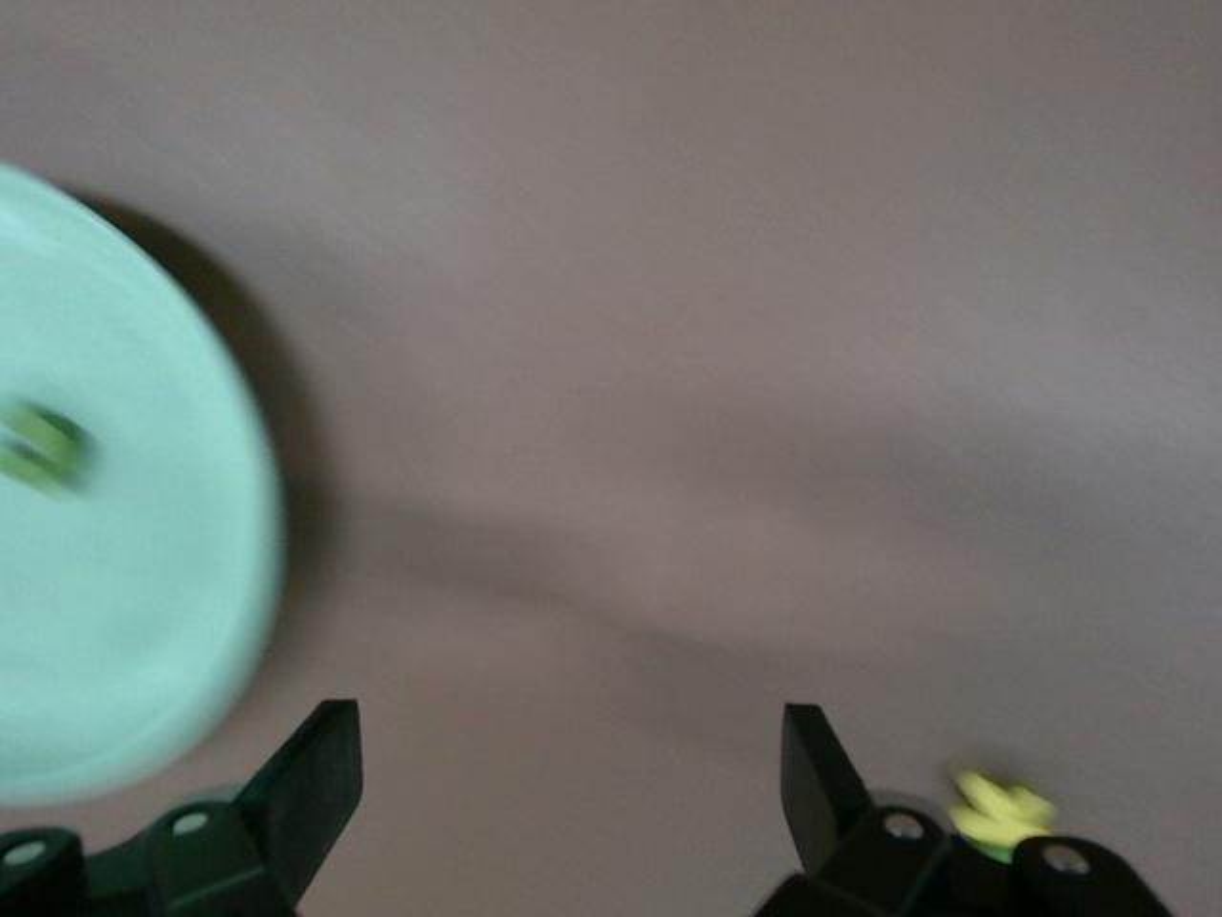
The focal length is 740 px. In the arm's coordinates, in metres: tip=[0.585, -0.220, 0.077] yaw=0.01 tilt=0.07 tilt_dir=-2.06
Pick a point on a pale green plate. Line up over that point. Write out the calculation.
Pale green plate: pixel (142, 568)
Going straight down, the gripper lands at: (594, 616)
Offset right in the picture ≈ -0.148 m
Offset up in the picture ≈ 0.020 m
Picture right, in the arm's axes = (cos(yaw), sin(yaw)) = (cos(0.01), sin(0.01)) = (1.000, 0.010)
Picture up, in the arm's axes = (-sin(yaw), cos(yaw)) = (-0.010, 1.000)
Move = offset right × picture right + offset up × picture up = -0.148 × (1.000, 0.010) + 0.020 × (-0.010, 1.000) = (-0.148, 0.019) m
New position = tip + move = (0.585, -0.220) + (-0.148, 0.019) = (0.437, -0.201) m
Distance to move = √((-0.148)² + 0.019²) = 0.149 m
Lined up before moving (within 0.02 m)? 0.149 ≥ 0.02, so no
